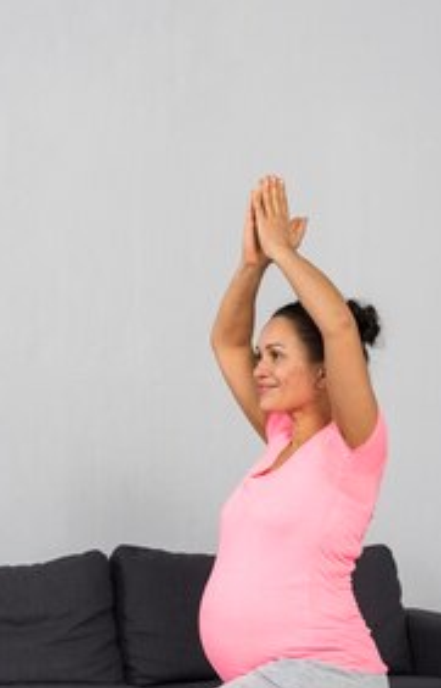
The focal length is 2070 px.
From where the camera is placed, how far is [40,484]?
19.8 ft

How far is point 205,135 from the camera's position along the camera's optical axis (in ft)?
20.6

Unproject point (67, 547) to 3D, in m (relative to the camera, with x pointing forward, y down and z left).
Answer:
(6.05, 0.60, 0.45)

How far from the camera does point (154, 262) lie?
20.3 ft

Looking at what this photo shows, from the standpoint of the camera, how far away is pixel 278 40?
21.0 feet

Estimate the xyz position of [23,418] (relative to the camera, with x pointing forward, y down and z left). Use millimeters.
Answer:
(6039, 217, 578)

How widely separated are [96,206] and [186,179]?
30 cm

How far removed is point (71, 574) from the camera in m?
5.73

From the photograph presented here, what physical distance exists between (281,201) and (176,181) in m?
2.59

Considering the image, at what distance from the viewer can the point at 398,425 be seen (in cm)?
646

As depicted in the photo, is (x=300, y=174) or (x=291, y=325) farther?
(x=300, y=174)

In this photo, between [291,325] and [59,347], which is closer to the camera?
[291,325]

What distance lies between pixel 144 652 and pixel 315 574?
2013 mm

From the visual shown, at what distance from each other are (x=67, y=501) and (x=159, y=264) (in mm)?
762

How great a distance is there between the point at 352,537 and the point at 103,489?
247 centimetres

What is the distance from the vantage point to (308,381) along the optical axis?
3.76m

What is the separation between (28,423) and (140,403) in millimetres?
347

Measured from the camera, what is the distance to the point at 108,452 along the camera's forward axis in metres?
6.12

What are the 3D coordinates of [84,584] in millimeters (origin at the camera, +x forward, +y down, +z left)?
(5715, 666, 379)

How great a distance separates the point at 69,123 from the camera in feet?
20.2
